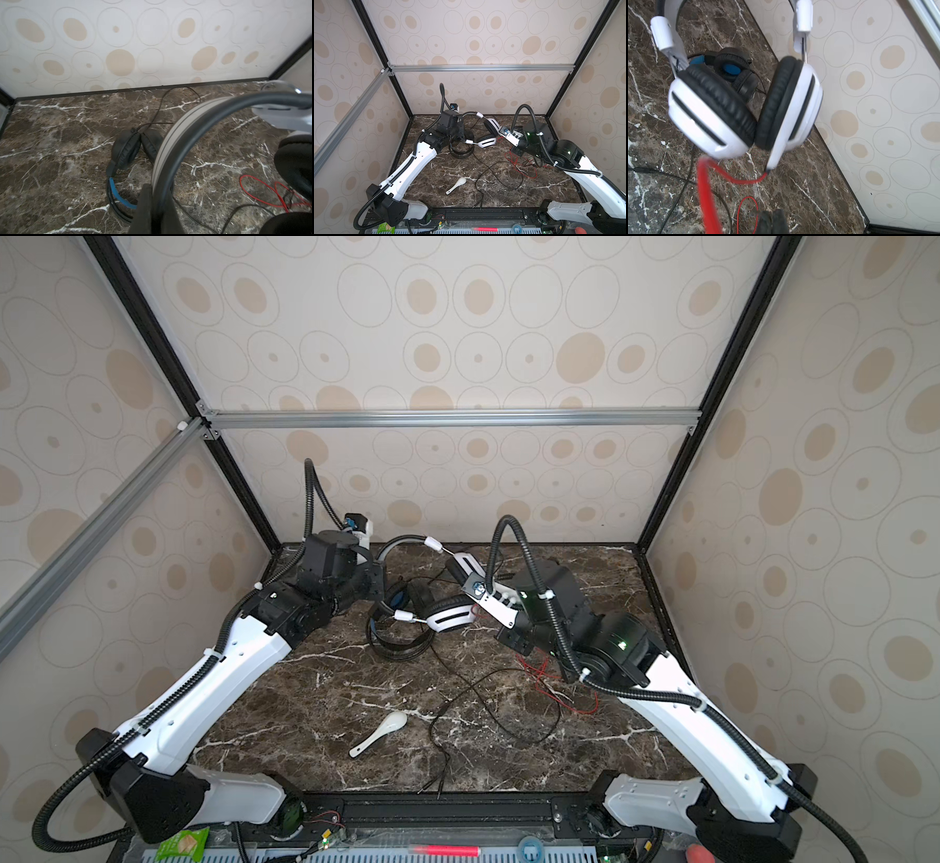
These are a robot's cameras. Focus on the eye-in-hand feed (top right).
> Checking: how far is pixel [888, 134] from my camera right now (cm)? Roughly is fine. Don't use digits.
Fifty-five centimetres
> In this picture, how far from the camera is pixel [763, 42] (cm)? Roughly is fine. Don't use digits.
Sixty-eight centimetres
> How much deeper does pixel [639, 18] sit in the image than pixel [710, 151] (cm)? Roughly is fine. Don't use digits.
Twenty-nine centimetres
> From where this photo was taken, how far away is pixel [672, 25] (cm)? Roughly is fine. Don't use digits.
Sixteen centimetres
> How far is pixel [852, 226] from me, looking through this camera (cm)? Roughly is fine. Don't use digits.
Sixty-one centimetres
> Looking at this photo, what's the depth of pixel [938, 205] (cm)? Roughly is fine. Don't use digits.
Fifty-two centimetres
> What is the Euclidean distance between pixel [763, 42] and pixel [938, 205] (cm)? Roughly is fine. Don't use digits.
Seventy-nine centimetres
